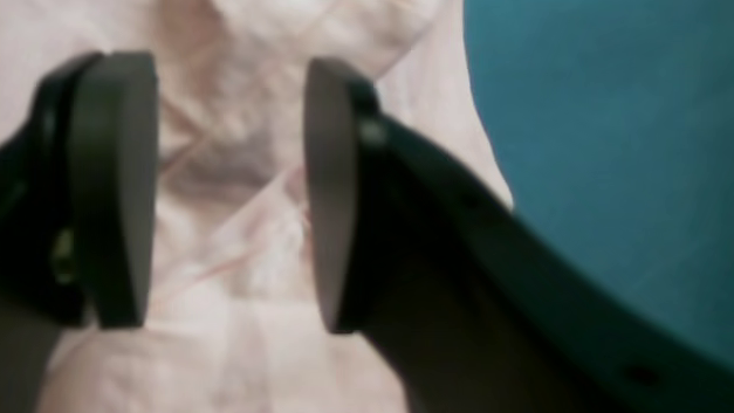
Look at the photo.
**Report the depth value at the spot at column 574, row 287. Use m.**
0.071

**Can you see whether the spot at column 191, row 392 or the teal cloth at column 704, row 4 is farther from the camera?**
teal cloth at column 704, row 4

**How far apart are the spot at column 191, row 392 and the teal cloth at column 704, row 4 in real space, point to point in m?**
0.206

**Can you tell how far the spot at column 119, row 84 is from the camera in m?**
0.080

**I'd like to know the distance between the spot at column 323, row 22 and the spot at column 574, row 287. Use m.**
0.081

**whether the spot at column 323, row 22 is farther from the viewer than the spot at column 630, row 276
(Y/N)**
N

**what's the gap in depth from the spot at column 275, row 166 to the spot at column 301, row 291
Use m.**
0.028

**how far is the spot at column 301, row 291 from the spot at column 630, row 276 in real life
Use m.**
0.111

